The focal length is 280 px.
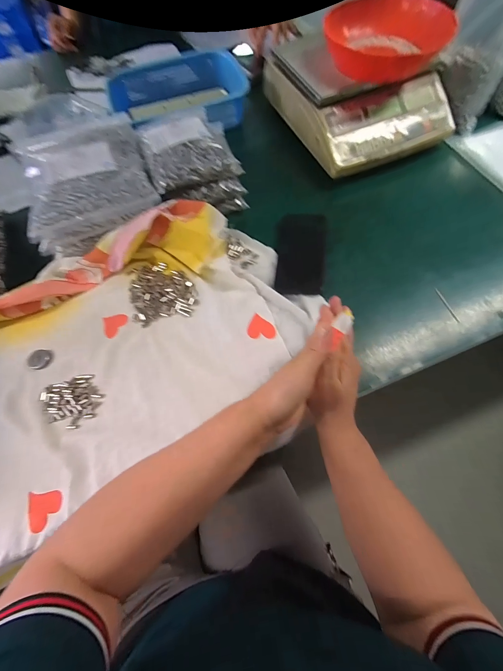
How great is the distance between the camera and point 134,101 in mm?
664

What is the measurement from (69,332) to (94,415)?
0.146 meters

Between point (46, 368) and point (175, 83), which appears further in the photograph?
point (175, 83)

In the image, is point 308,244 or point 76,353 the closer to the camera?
point 76,353

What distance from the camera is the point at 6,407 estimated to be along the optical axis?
0.383 metres

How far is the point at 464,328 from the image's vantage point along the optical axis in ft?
1.305

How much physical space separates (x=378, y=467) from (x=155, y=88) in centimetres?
90.8

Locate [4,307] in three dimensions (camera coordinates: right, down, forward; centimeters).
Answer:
(-36.3, -4.1, 40.9)

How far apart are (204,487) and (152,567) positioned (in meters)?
0.076

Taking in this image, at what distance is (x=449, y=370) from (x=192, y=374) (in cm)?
151.7

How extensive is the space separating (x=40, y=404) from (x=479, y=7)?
93.4 cm

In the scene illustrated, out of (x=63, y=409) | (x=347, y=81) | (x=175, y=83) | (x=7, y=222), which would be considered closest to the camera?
(x=63, y=409)

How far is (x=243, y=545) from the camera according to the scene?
1.416 ft

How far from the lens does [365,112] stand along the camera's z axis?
50.0 cm

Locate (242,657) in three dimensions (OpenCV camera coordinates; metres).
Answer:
(-0.008, 0.270, 0.234)

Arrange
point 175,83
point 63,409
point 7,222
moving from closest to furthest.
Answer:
1. point 63,409
2. point 7,222
3. point 175,83

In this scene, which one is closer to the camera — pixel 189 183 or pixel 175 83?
pixel 189 183

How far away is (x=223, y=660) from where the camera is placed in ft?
0.757

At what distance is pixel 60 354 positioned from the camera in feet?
1.374

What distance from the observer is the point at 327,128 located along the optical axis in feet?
1.624

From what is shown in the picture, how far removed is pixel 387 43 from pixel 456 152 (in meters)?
0.238

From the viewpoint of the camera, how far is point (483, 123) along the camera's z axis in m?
0.582

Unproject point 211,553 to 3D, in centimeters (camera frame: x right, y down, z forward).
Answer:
(-6.4, 34.8, 44.4)
